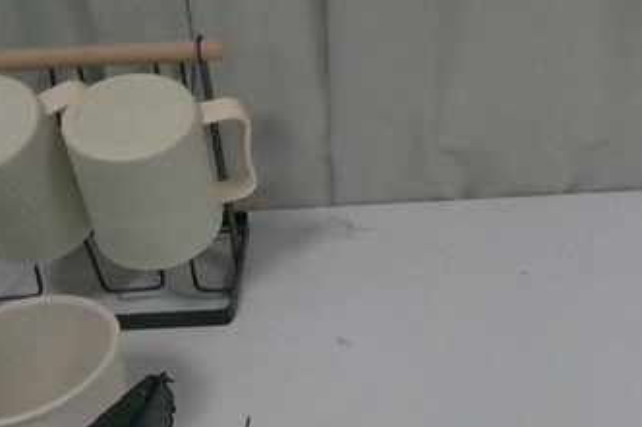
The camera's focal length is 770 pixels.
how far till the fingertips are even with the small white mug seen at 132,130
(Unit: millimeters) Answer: 318 mm.
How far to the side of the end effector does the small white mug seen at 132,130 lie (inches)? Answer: 6.1 in left.
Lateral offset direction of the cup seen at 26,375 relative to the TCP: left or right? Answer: Left.
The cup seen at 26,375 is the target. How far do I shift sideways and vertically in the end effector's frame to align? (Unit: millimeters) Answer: 210 mm left and 220 mm down.
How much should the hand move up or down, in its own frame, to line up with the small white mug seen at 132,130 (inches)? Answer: 4.3 in down.
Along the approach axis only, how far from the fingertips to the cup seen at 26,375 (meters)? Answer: 0.240 m.
